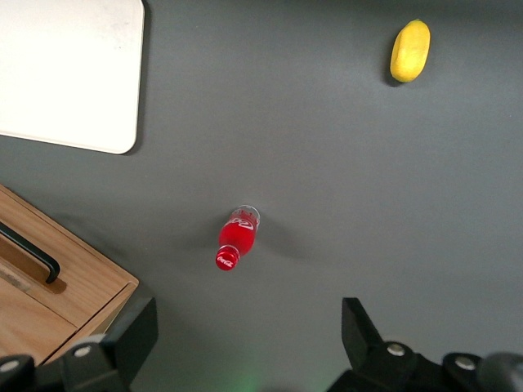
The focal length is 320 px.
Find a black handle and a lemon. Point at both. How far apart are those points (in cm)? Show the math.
Black handle: at (38, 255), depth ≈ 47.3 cm
Lemon: at (409, 51), depth ≈ 46.5 cm
Offset in the image plane ≈ 63.6 cm
Depth offset = 47.3 - 46.5 = 0.8 cm
Straight-line distance = √(offset in the image plane² + depth offset²) = √(63.6² + 0.8²) = 63.6 cm
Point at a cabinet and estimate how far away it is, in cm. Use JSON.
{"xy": [73, 282], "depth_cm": 51.3}
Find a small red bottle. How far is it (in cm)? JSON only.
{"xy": [235, 240], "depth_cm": 44.0}
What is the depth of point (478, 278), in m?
0.584
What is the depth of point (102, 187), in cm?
58.4
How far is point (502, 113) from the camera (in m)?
0.521
